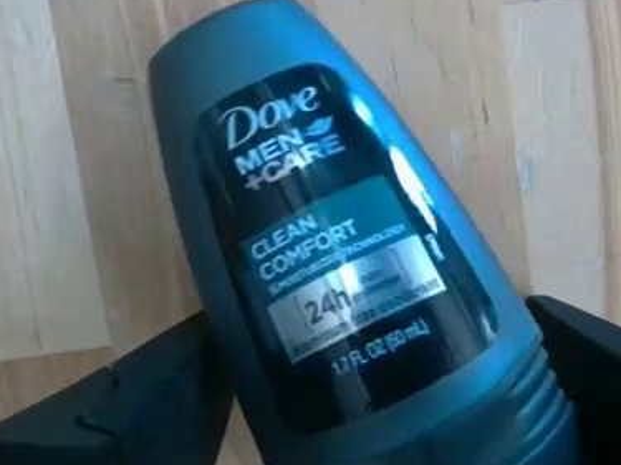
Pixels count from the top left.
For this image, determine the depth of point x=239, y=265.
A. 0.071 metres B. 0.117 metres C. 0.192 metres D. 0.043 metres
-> A
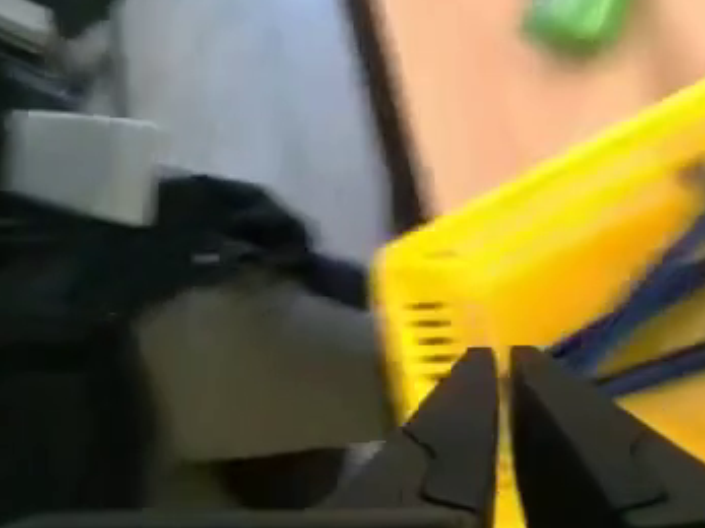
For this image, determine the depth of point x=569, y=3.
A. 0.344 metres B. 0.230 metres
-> B
